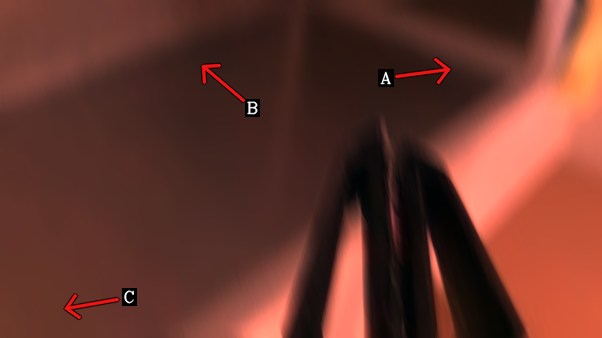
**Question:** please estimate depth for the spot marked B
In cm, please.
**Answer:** approx. 47.6 cm

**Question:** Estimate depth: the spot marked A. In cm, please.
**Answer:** approx. 50.7 cm

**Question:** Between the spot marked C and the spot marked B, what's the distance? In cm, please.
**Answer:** approx. 23.4 cm

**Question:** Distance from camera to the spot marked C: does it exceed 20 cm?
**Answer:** yes

